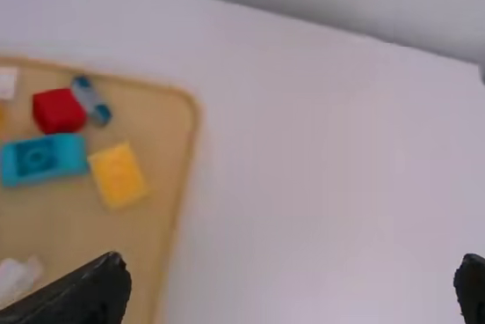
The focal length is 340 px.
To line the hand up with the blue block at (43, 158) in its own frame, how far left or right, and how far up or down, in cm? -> left by 19.7 cm and down by 5.4 cm
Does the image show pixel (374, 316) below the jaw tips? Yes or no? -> yes
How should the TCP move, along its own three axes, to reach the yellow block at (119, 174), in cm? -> left by 13.9 cm, down by 6.9 cm and forward by 17.1 cm
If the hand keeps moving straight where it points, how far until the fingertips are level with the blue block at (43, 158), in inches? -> 6.7 in
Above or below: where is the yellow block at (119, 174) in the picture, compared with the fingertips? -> above
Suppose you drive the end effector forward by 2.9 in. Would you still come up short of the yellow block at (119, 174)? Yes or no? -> yes
